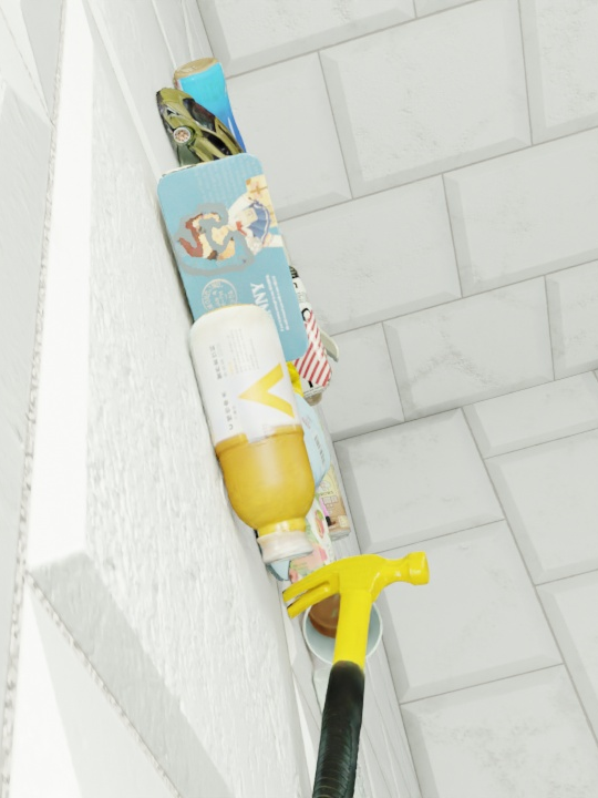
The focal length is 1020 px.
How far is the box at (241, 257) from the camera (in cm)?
82.1
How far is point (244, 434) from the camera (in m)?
0.715
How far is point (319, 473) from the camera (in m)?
0.908
